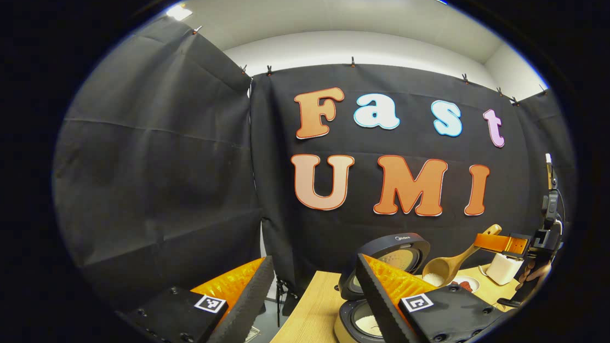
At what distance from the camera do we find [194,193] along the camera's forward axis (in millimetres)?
567

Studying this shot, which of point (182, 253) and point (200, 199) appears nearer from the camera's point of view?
point (182, 253)

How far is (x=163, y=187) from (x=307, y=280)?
1067 millimetres

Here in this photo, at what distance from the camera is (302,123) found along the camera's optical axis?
3.010ft

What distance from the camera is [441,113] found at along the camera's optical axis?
2.239ft

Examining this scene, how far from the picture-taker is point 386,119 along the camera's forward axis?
783mm

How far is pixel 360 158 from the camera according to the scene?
807mm

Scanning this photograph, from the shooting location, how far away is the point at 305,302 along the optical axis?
0.517 m

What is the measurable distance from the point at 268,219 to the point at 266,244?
176 millimetres

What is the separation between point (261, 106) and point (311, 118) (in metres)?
0.350

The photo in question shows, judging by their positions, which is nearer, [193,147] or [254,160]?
[193,147]

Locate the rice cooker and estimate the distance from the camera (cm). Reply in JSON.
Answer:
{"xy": [365, 309], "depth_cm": 31.5}

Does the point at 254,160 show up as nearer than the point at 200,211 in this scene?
No

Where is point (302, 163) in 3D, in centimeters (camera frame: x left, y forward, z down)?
(1.2, 91.3, -5.1)

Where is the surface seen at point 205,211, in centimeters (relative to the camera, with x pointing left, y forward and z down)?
(40.1, 60.2, 17.4)

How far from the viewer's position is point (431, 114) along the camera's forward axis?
70.6 cm

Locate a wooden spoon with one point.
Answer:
[451, 264]

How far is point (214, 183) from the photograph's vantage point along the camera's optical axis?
0.678m

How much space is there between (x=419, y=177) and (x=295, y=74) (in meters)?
0.978
